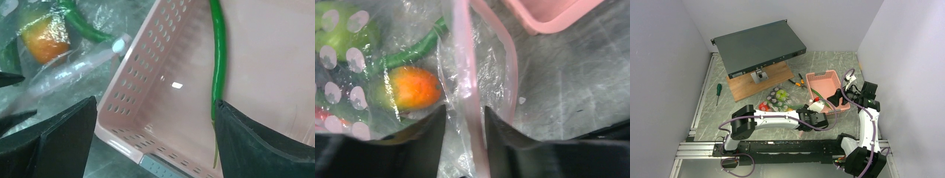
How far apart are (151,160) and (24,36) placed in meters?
0.222

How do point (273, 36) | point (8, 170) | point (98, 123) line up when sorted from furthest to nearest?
point (273, 36)
point (98, 123)
point (8, 170)

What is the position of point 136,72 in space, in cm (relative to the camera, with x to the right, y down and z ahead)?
(-2.4, -1.9, 28.7)

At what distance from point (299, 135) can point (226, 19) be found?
16.3 centimetres

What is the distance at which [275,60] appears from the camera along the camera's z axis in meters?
0.298

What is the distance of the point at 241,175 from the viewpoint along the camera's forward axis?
0.096 m

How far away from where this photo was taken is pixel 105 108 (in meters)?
0.262

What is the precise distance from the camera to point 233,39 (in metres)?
0.316

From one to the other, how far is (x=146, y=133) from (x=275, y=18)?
0.709ft

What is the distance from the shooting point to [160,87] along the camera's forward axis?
32.9cm

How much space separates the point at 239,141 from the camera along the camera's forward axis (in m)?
0.097

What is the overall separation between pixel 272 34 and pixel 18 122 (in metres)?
0.300

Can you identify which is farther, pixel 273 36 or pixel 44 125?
pixel 273 36

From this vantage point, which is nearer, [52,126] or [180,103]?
[52,126]

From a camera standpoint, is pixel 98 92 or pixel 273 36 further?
pixel 98 92

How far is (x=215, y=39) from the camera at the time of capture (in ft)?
1.009

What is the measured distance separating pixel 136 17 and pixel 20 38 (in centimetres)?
15.4

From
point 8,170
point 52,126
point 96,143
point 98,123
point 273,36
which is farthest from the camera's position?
point 96,143

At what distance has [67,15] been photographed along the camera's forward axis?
307 mm

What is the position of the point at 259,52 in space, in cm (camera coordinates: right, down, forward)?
(12.5, -4.6, 30.5)

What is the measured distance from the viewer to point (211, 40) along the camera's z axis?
1.059 feet

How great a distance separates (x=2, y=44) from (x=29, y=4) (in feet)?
0.203

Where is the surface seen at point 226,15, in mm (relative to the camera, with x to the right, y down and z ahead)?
(90, -97, 323)
